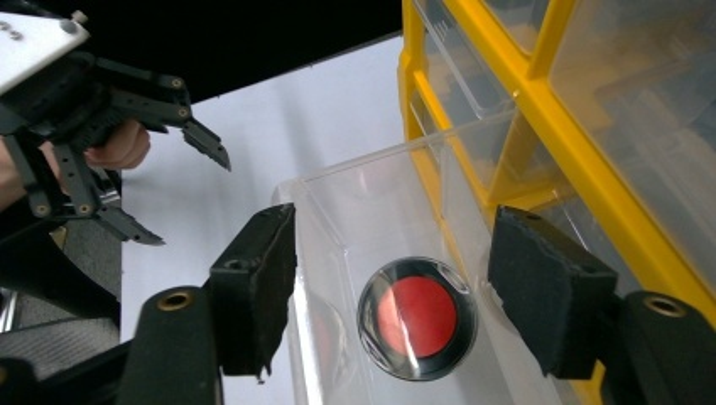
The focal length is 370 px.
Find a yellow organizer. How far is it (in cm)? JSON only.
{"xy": [595, 68], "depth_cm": 11.4}
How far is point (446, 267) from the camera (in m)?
0.208
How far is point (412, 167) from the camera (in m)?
0.173
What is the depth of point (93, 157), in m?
0.279
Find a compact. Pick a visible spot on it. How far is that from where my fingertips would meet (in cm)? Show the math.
Where the fingertips would meet: pixel (386, 223), depth ≈ 11.2 cm
Compact: pixel (416, 306), depth ≈ 20.0 cm
Forward = object depth - fingertip depth = 20.0 - 11.2 = 8.8 cm
Right of the fingertips ≈ 2.3 cm
Down from the fingertips ≈ 5.0 cm
Total distance = √(forward² + right² + down²) = √(8.8² + 2.3² + 5.0²) = 10.4 cm
